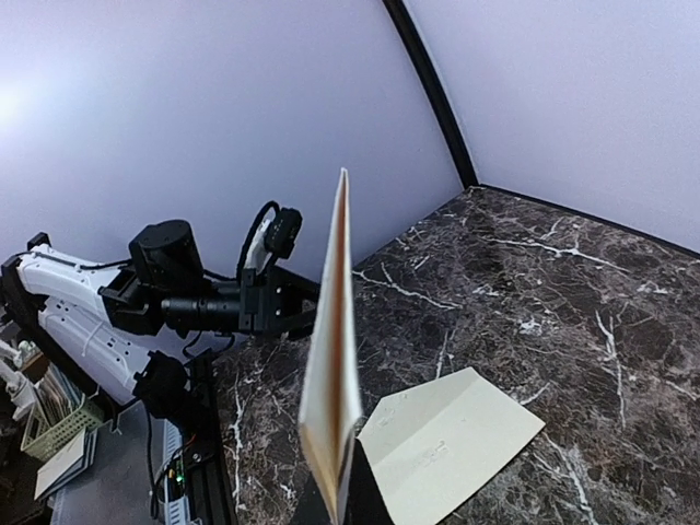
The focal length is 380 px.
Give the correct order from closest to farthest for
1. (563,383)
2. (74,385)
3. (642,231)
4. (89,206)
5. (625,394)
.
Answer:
(625,394) < (563,383) < (642,231) < (89,206) < (74,385)

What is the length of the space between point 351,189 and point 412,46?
0.346 metres

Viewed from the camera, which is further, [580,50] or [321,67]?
[321,67]

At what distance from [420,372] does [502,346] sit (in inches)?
4.48

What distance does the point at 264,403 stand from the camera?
56.7 centimetres

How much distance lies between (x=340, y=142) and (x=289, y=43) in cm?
22.9

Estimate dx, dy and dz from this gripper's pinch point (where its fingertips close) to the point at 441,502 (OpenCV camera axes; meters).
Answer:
(0.102, 0.189, 0.224)

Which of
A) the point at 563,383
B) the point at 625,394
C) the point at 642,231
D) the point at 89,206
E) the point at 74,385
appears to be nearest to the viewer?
the point at 625,394

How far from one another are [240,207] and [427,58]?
510 mm

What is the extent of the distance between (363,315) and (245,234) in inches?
11.19

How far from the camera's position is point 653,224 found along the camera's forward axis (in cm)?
43.7

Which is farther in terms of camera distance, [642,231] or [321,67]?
[321,67]

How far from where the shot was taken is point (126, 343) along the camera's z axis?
503mm

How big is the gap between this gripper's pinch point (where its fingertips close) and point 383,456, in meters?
0.351

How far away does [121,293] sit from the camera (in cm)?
38.2

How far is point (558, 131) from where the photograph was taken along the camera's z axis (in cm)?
53.1

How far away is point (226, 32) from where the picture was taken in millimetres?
585

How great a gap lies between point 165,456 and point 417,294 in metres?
0.521

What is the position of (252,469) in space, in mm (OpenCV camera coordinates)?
(-122, 288, 461)

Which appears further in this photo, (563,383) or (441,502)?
(563,383)

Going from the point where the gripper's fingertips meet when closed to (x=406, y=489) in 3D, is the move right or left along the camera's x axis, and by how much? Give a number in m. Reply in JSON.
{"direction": "right", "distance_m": 0.071}

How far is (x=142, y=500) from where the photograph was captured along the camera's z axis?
1.564ft

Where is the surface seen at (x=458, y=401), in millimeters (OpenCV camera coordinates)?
(142, 164, 411)

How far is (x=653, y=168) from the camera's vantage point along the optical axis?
0.393 meters

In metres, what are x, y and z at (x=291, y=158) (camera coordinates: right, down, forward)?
(-0.094, -0.207, 0.712)

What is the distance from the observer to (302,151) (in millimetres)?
716

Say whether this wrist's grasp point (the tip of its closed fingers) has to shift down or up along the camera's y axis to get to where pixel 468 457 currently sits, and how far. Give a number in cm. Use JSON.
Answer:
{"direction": "down", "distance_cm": 15.4}
